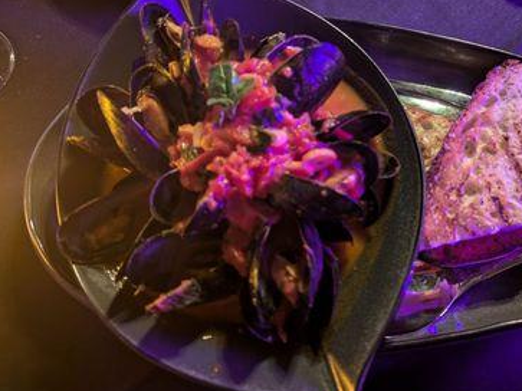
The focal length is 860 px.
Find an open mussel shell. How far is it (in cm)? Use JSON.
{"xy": [289, 266], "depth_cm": 38.7}
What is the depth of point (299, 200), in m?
0.382
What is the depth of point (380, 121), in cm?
41.4
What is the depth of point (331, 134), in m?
0.411
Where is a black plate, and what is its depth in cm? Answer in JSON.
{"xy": [509, 286], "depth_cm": 48.5}
